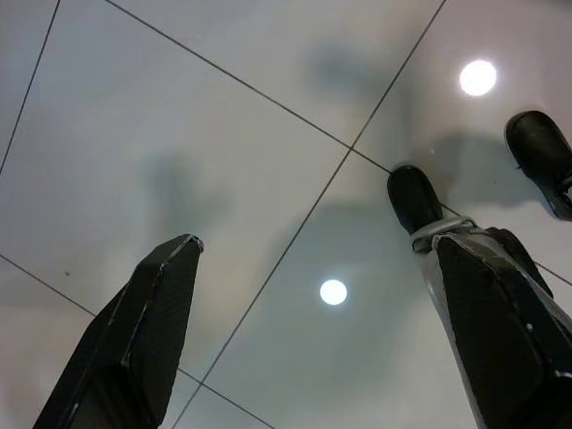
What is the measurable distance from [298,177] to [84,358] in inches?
23.72

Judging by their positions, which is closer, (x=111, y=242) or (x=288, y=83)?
(x=288, y=83)

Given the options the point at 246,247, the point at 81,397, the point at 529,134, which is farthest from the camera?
the point at 246,247

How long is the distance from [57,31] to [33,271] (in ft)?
1.60

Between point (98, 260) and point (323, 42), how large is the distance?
0.62 metres

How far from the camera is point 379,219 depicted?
2.141ft

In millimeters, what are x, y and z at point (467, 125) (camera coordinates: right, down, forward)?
(282, -138, 603)

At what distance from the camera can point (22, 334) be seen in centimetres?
86.0

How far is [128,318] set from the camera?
0.237 ft

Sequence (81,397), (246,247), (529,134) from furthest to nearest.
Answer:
(246,247)
(529,134)
(81,397)

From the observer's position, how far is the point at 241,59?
636mm

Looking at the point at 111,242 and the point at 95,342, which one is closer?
the point at 95,342

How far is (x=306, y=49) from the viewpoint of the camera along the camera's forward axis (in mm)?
614

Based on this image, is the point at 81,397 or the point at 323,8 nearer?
the point at 81,397

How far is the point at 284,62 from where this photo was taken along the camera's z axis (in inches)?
24.58

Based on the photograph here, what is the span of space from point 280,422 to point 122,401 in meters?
0.81

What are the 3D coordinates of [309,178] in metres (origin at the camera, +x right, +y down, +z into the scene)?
(0.039, -0.061, 0.657)

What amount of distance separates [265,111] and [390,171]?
0.744 feet

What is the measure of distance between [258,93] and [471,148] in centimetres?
35.0

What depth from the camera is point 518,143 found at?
582mm

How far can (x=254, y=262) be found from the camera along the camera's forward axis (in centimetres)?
70.9

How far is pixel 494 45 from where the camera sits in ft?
1.89

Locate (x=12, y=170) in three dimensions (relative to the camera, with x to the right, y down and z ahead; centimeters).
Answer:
(-57.4, -9.3, 82.6)
